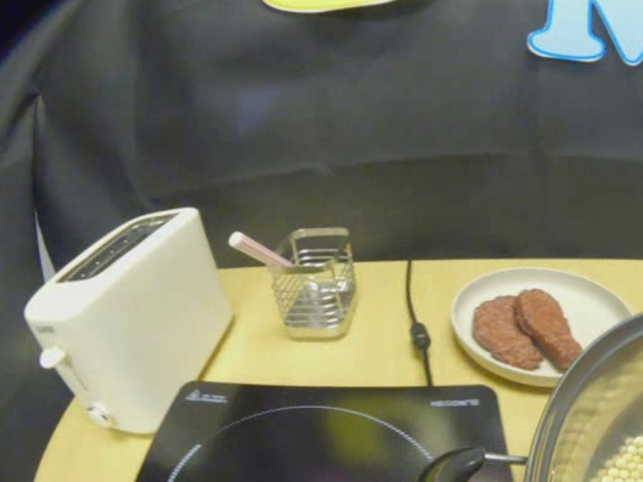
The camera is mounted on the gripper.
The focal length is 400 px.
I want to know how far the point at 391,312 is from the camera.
502 mm
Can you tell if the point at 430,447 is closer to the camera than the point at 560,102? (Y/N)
Y
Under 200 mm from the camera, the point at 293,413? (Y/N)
N
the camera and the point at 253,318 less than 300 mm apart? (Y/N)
N
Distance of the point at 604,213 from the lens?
540 mm
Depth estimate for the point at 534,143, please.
541 mm
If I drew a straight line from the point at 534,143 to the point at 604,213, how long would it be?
193 mm
